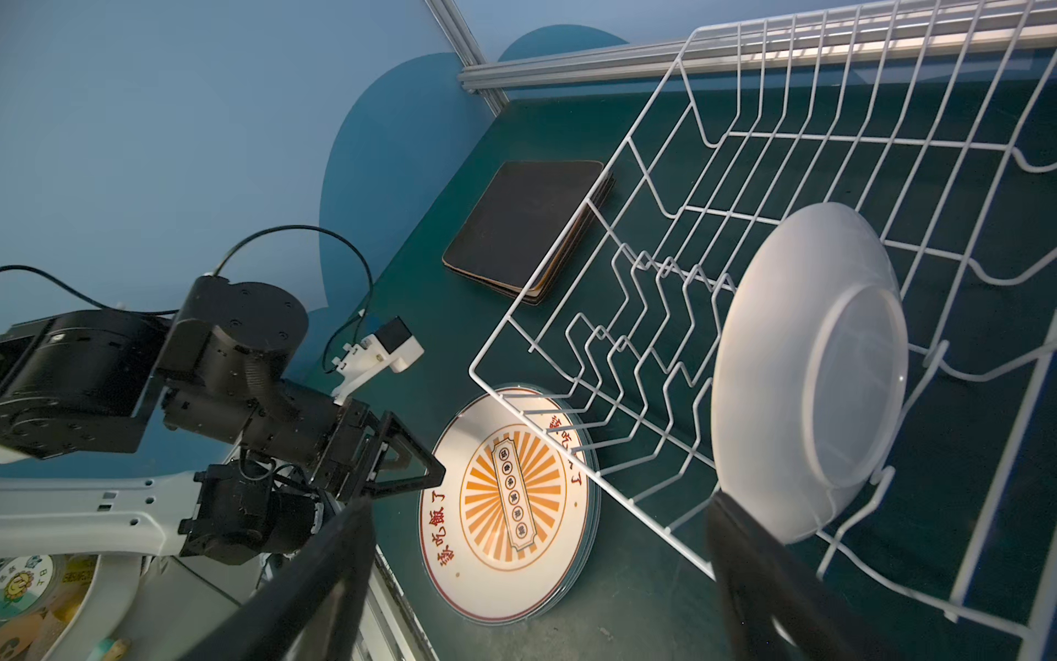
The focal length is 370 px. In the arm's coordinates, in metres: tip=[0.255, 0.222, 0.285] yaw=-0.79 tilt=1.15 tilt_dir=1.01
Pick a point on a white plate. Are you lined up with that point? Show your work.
White plate: at (809, 379)
Spot straight below the gripper: (688, 564)
Error right in the picture: about 0.095 m
Error up in the picture: about 0.063 m
Picture right, in the arm's axes = (cos(yaw), sin(yaw)) = (cos(-0.79), sin(-0.79)) = (0.704, -0.710)
Picture up, in the arm's axes = (-sin(yaw), cos(yaw)) = (0.710, 0.704)
Move = error right * picture right + error up * picture up = 0.095 * (0.704, -0.710) + 0.063 * (0.710, 0.704) = (0.112, -0.023) m
New position = tip + move = (0.255, 0.222) + (0.112, -0.023) = (0.367, 0.199) m
Distance to move = sqrt(0.112^2 + (-0.023)^2) = 0.114 m
Lined up (within 0.02 m)? 0.114 >= 0.02, so no
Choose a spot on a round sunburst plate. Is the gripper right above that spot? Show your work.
Round sunburst plate: at (508, 519)
Spot straight below the gripper: (688, 564)
Error right in the picture: about -0.162 m
Error up in the picture: about 0.040 m
Picture right, in the arm's axes = (cos(yaw), sin(yaw)) = (cos(-0.79), sin(-0.79)) = (0.704, -0.710)
Picture up, in the arm's axes = (-sin(yaw), cos(yaw)) = (0.710, 0.704)
Move = error right * picture right + error up * picture up = -0.162 * (0.704, -0.710) + 0.040 * (0.710, 0.704) = (-0.086, 0.143) m
New position = tip + move = (0.255, 0.222) + (-0.086, 0.143) = (0.169, 0.365) m
Distance to move = sqrt((-0.086)^2 + 0.143^2) = 0.167 m
Lined up (within 0.02 m)? 0.167 >= 0.02, so no
